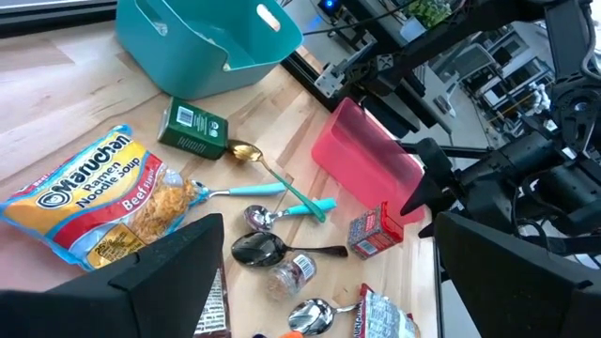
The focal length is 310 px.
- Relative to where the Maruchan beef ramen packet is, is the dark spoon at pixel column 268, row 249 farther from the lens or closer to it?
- farther
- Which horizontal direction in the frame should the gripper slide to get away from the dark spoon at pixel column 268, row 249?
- right
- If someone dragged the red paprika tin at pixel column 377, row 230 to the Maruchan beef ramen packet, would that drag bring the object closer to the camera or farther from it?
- closer
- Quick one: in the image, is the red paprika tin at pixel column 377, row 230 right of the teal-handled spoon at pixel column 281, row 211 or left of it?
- right
